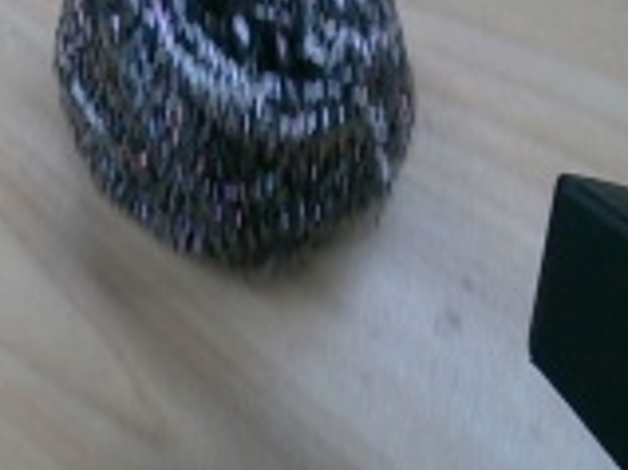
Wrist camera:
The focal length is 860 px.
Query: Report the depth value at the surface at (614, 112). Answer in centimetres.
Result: 18.1 cm
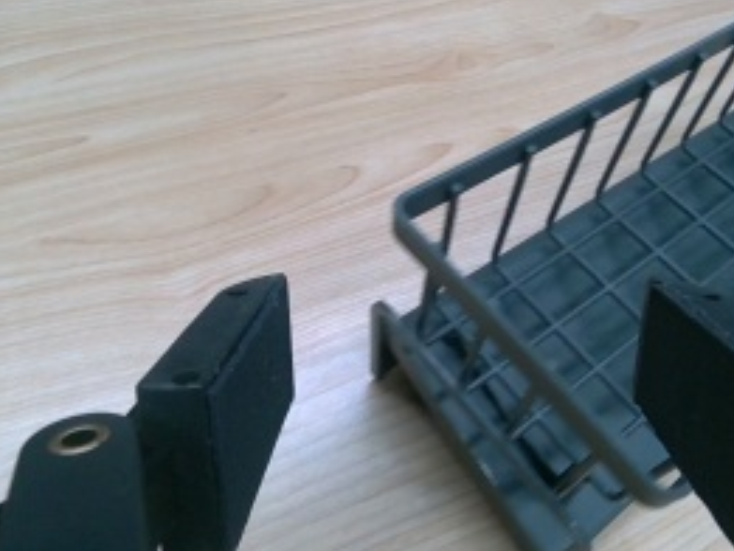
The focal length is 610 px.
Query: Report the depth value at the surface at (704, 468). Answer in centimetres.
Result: 7.9 cm
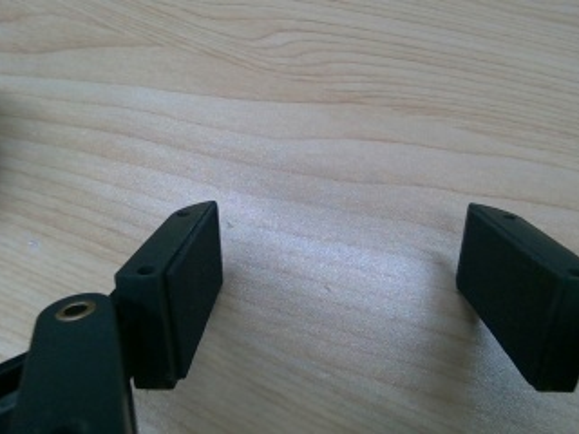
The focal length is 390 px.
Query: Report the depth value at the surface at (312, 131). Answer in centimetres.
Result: 13.3 cm
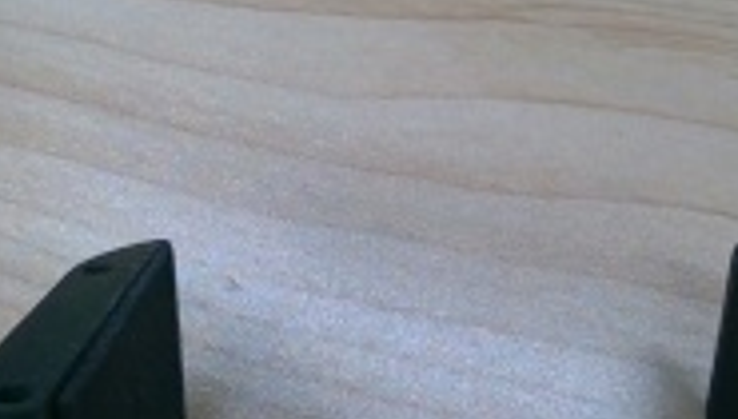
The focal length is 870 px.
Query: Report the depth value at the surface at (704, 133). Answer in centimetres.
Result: 13.1 cm
